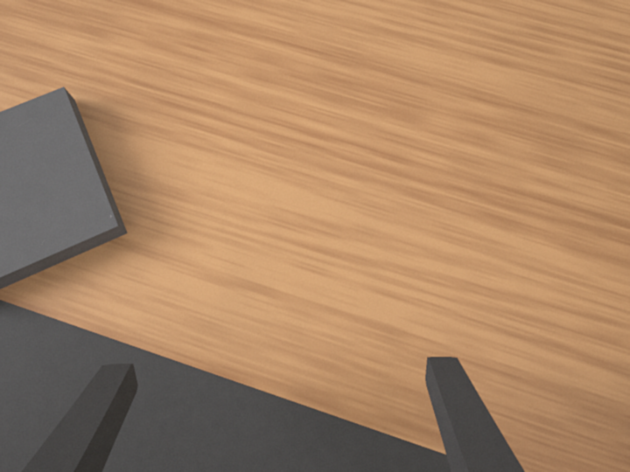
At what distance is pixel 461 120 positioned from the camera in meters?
0.174

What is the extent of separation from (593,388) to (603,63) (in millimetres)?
116

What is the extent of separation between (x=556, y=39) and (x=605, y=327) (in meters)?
0.105

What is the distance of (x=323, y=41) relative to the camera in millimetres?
183

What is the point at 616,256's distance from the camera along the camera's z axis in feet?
0.525

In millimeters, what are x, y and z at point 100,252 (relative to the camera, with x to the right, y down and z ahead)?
(-70, 5, 160)

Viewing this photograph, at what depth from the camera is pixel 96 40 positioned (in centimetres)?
18.3

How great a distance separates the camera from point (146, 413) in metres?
0.147

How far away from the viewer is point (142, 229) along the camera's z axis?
0.163 meters

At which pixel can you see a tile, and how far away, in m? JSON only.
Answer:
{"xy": [50, 188], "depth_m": 0.158}

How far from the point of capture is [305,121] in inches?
6.84

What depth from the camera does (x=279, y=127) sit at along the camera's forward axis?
17.3 cm

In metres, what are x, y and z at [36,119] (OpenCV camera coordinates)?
(-0.093, -0.039, 0.165)

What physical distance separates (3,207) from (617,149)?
204 millimetres

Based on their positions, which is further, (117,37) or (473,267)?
(117,37)

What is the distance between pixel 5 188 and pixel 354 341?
0.397 ft

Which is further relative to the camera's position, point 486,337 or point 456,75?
point 456,75
